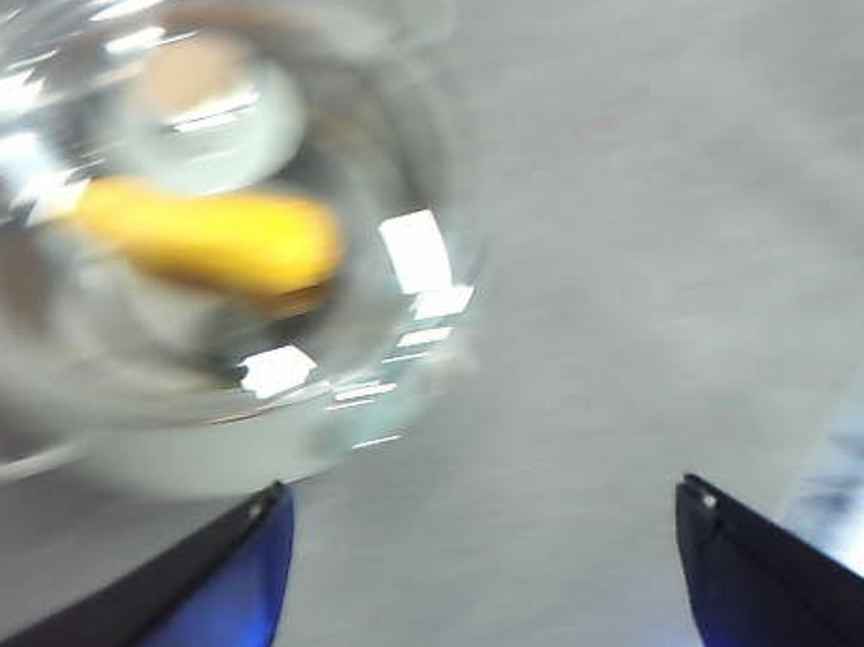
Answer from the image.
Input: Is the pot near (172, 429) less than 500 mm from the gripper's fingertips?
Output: Yes.
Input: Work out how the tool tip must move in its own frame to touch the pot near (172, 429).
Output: Left by 124 mm, then down by 82 mm, then forward by 190 mm.
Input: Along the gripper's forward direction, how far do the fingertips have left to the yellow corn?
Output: 229 mm.
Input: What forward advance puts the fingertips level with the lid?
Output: 227 mm.
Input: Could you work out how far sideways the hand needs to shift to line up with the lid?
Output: Left by 110 mm.
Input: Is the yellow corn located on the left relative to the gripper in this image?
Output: Yes.
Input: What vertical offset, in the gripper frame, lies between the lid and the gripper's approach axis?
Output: Up by 38 mm.
